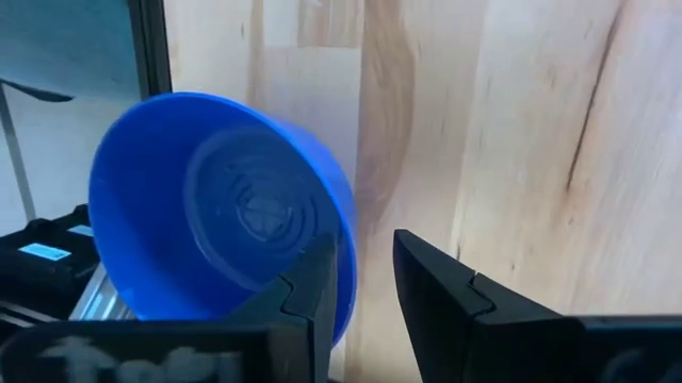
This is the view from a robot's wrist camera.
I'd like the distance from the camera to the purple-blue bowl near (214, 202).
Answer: Approx. 18.1 centimetres.
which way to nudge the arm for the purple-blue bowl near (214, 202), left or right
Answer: Left.
